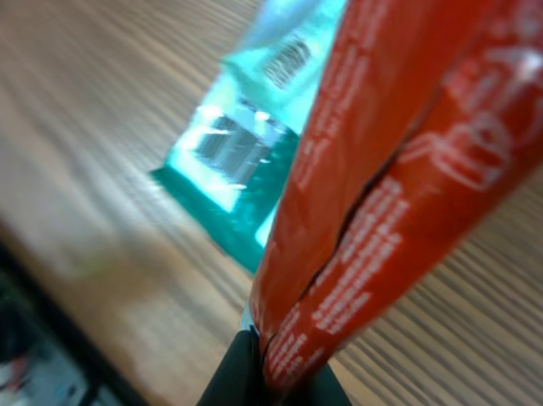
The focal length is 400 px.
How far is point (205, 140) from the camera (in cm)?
22.0
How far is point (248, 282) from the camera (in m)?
0.238
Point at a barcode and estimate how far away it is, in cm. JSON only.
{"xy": [292, 58], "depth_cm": 16.4}
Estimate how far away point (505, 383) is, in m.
0.184
